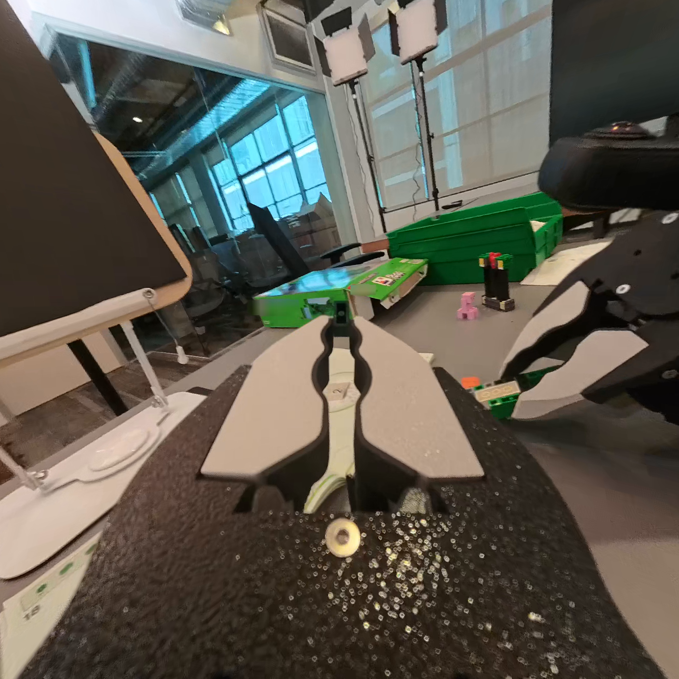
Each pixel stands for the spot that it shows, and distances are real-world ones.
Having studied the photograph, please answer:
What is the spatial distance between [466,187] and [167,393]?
168.27 inches

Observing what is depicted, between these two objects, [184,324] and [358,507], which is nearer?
[358,507]

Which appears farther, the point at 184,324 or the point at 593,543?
the point at 184,324

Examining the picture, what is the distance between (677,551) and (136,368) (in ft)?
12.144

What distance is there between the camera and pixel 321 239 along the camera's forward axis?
4.357 m

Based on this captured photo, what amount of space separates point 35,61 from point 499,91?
13.880 ft

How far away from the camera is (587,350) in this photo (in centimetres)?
17.4

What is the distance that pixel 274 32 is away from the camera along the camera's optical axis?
9.996ft

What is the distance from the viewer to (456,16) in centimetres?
304.0

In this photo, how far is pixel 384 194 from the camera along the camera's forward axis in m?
4.338

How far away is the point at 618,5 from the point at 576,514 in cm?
298.8

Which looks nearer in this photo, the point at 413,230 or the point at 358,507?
the point at 358,507

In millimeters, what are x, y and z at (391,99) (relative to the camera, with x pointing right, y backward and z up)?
(681, -3718, 3127)

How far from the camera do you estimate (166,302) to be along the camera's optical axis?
14.19 inches

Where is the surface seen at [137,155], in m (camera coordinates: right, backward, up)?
(-3.068, -4.332, 2.799)

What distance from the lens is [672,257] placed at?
5.84 inches

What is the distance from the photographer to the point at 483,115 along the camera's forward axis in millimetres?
3277
